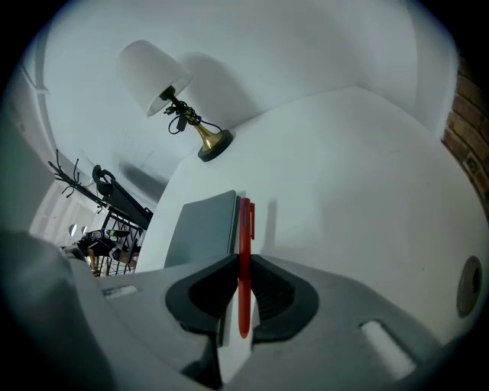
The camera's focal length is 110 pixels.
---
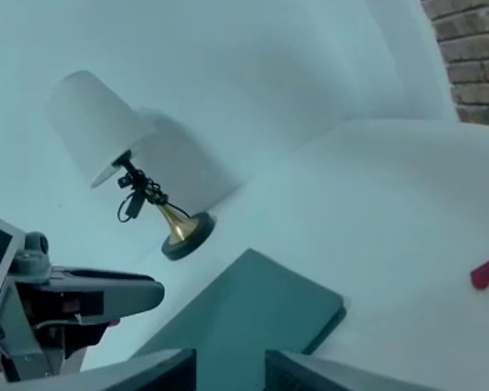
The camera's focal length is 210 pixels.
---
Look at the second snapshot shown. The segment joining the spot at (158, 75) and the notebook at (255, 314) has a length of 532 millimeters.
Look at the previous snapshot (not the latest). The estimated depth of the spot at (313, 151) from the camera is 170 millimeters.
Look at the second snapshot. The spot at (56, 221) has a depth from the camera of 442 millimeters.
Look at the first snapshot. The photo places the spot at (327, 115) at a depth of 196 millimeters.
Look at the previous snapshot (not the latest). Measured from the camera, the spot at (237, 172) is 239 millimeters away.
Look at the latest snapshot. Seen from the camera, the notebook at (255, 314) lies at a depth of 179 millimeters.
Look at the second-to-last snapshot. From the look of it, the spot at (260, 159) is 226 millimeters from the camera.
